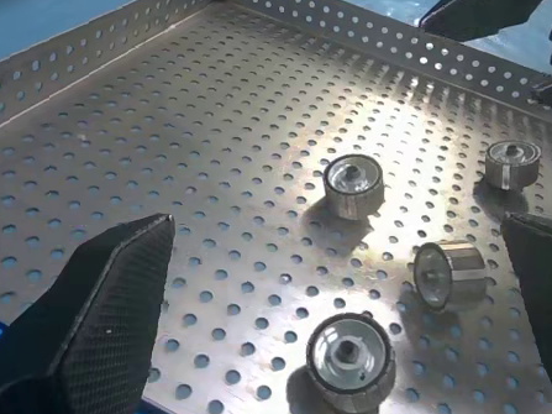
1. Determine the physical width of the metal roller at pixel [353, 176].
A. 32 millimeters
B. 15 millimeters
A
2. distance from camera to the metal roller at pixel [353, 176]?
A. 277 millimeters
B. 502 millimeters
A
